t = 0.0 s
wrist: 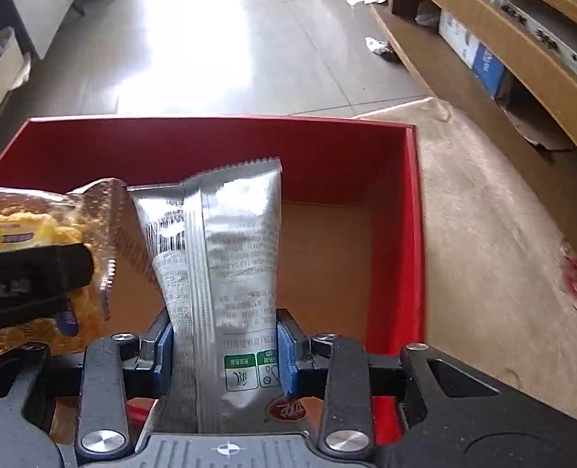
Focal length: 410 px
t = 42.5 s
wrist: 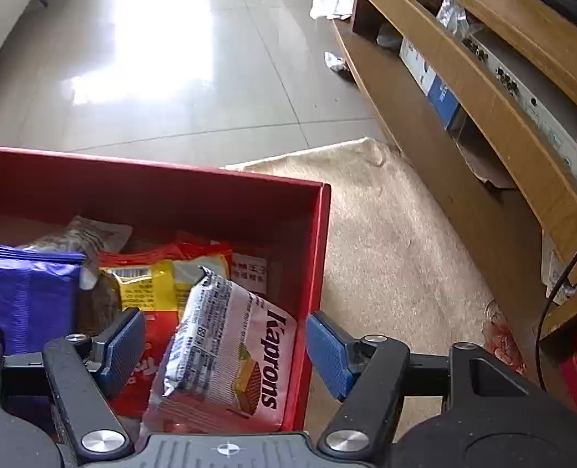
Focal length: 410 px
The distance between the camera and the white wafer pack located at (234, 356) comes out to 6.8 inches.
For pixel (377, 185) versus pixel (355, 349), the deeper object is pixel (377, 185).
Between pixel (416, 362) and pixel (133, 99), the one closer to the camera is pixel (416, 362).
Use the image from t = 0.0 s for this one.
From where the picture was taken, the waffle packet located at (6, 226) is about 5.5 inches away.
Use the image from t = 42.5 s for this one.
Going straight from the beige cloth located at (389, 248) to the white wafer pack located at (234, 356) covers 5.8 inches.
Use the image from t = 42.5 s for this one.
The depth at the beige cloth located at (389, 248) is 10.9 inches.
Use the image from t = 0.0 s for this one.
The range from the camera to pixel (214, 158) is 10.2 inches.
